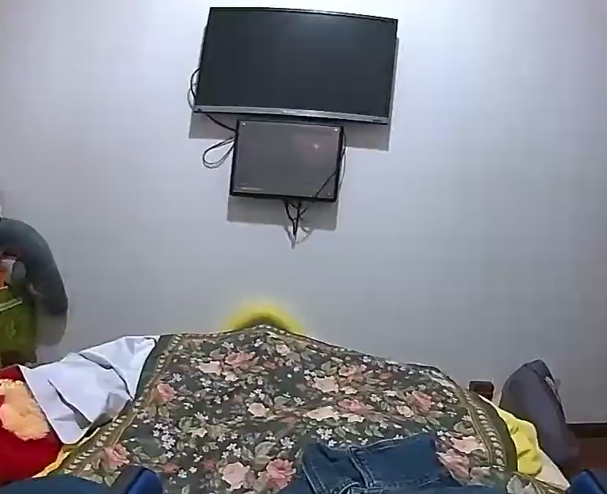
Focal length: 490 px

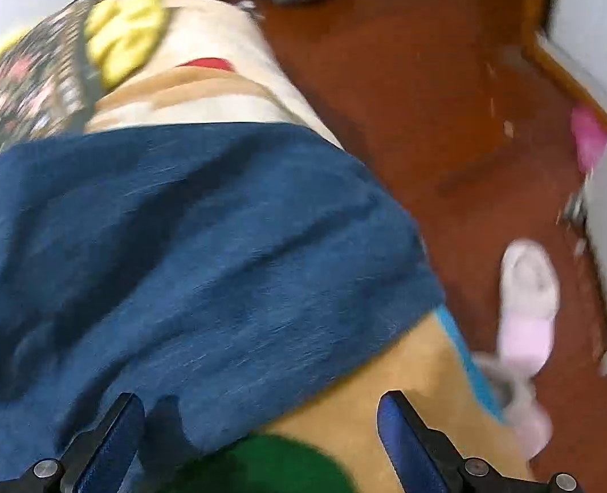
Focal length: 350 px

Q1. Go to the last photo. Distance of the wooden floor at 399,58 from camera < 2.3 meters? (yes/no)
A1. Yes.

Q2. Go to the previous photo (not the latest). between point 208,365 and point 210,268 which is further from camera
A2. point 210,268

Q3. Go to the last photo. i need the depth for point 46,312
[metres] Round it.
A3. 0.1

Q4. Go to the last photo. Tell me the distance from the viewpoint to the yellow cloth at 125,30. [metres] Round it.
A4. 0.3

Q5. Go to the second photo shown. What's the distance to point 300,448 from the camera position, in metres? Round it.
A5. 0.1

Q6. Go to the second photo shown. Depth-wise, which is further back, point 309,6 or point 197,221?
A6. point 309,6

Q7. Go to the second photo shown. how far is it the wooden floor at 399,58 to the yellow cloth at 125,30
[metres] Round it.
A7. 0.9

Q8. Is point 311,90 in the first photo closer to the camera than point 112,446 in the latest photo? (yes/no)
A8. No.

